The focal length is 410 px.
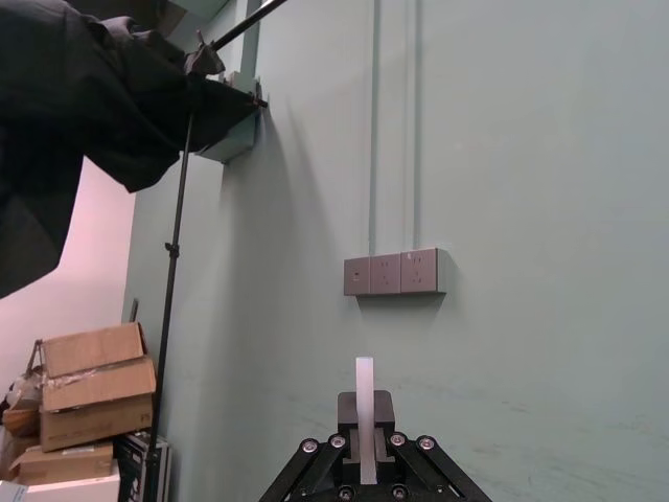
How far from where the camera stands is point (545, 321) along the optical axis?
66.5 centimetres

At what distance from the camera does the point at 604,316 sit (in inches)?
23.76

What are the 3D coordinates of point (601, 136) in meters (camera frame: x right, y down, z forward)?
(0.410, -0.189, 0.637)

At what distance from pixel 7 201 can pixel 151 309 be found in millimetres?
1055

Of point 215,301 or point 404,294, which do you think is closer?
point 404,294

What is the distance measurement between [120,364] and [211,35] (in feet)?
5.134

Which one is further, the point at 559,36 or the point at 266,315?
the point at 266,315

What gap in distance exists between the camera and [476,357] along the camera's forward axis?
0.745 meters

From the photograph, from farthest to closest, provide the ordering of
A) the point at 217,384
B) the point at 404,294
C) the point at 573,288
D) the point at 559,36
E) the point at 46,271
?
the point at 217,384 > the point at 46,271 > the point at 404,294 > the point at 559,36 > the point at 573,288

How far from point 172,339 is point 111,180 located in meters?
1.230

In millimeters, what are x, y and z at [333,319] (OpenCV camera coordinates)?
(-12, 156, 1038)

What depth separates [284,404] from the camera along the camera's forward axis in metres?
1.145

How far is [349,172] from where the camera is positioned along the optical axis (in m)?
1.067

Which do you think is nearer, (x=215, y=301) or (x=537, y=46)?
(x=537, y=46)

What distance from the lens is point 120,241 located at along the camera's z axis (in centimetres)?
244.4

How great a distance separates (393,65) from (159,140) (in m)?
0.693

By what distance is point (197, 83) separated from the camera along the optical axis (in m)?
1.158

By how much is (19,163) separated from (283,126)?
753mm

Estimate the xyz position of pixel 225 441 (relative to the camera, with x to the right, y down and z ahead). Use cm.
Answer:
(-37.6, 61.0, 135.6)

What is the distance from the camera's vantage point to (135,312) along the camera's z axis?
2.243 metres

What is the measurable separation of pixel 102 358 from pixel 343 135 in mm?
1322

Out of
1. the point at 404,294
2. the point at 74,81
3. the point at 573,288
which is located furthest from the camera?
the point at 74,81

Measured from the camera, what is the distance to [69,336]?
161.8 cm
